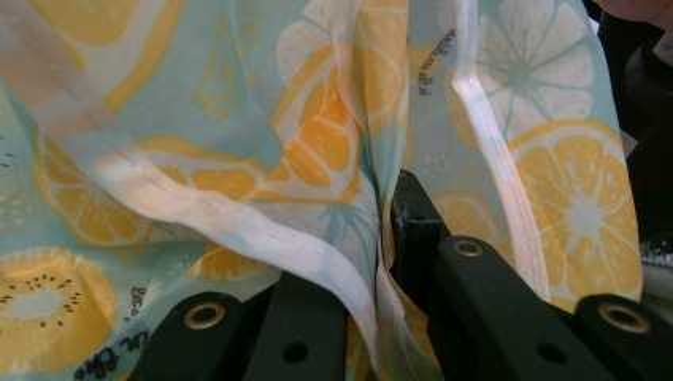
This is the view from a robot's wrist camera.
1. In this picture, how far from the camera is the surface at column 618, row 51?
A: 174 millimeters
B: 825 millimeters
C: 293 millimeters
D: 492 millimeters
C
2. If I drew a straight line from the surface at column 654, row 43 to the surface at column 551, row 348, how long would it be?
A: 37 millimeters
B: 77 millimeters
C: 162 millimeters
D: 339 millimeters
D
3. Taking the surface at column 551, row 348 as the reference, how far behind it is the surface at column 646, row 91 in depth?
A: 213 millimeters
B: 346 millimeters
A
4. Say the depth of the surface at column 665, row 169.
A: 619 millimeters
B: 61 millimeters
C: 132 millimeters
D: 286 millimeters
D
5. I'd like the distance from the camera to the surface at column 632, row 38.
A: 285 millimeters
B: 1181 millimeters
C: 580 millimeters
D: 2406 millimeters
A
